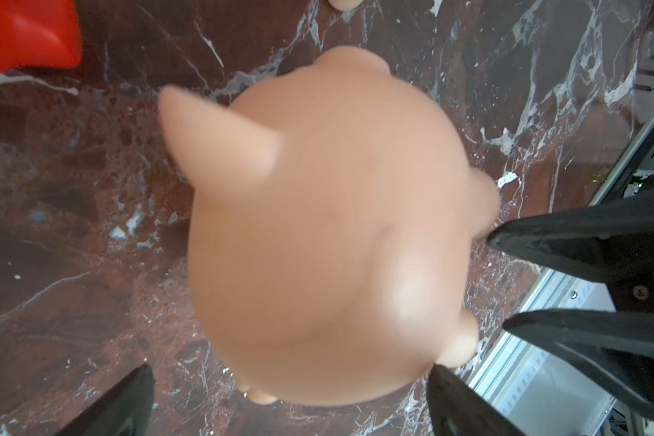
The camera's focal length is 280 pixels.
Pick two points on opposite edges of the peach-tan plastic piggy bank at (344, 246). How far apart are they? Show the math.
Actual size ≈ 9.1 cm
Opposite edges: (303, 67), (379, 396)
Apparent size = sqrt((379 - 303)^2 + (396 - 67)^2) = 338 px
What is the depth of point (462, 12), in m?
0.186
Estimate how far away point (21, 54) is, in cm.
7.6
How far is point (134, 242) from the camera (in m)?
0.136
